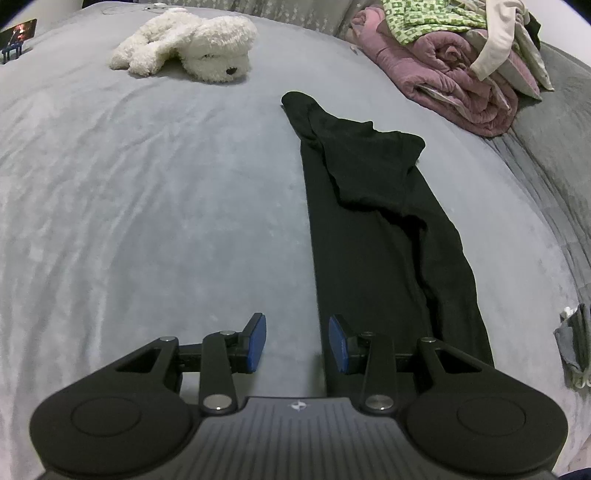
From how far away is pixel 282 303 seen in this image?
20.4 centimetres

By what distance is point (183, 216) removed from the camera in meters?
0.216

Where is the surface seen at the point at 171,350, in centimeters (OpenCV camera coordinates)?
(-4.4, 3.3, 8.4)

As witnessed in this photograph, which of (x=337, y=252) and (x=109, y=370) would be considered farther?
(x=337, y=252)

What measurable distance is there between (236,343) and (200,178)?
191 mm

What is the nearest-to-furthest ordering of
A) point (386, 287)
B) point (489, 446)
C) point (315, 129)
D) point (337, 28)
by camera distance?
point (489, 446) → point (386, 287) → point (315, 129) → point (337, 28)

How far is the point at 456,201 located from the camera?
1.352ft

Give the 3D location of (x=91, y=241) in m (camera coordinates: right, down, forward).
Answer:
(-0.162, -0.011, 0.171)

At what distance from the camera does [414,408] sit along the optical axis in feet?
0.181

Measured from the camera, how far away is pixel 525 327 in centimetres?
30.3

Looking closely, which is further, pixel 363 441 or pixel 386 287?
pixel 386 287

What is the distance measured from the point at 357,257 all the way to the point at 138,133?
0.276 m

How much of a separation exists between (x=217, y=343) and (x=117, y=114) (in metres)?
0.334

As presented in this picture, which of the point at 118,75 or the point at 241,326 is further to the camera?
the point at 118,75

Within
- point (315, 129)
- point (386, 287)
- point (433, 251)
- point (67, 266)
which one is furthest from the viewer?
point (315, 129)

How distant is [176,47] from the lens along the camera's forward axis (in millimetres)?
312

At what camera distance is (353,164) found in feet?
1.042

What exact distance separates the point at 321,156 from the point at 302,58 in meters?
0.493

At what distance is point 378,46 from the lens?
84.3 cm

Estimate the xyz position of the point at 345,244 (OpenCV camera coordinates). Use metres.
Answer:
(0.045, -0.010, 0.253)

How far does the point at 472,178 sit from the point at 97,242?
679mm

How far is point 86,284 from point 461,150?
810 mm

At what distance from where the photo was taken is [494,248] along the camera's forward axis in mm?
381
